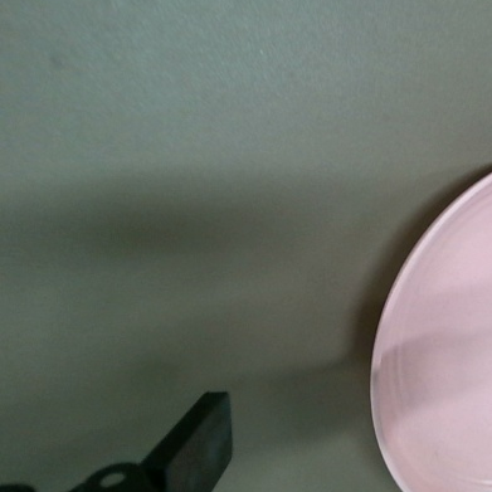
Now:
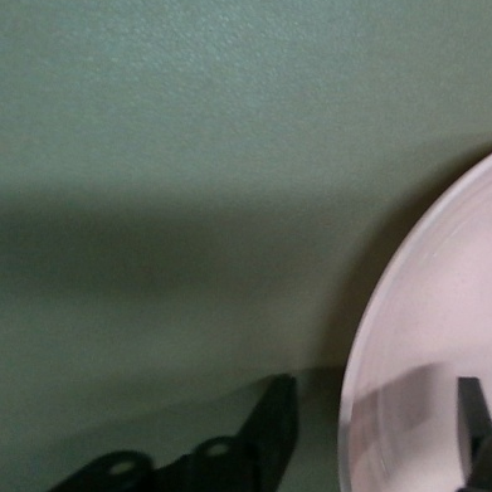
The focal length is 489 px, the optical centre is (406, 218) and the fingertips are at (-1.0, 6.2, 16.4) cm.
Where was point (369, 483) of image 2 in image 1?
[392, 415]
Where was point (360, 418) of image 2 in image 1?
[386, 365]
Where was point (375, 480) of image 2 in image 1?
[396, 413]
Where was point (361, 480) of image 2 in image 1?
[386, 412]
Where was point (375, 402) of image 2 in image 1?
[396, 355]
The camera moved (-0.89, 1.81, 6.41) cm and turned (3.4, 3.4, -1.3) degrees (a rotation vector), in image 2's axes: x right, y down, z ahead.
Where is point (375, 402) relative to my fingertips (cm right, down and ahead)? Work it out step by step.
In image 1: (396, 355)
Lens distortion: small, but the point shifts too little to triangulate reliably
Depth by eye ≈ 16.1 cm
Right of the camera = (x − centre x) × depth / focal length = (375 − 406) × 16.1 / 489 = -1.0 cm
Down from the camera = (y − centre y) × depth / focal length = (402 − 218) × 16.1 / 489 = 6.1 cm
From the fingertips = (right, down, depth) − fingertips = (-1.0, 6.1, 16.1) − (-1.0, 6.2, 16.4) = (0.0, -0.1, -0.3) cm
Between the fingers? yes
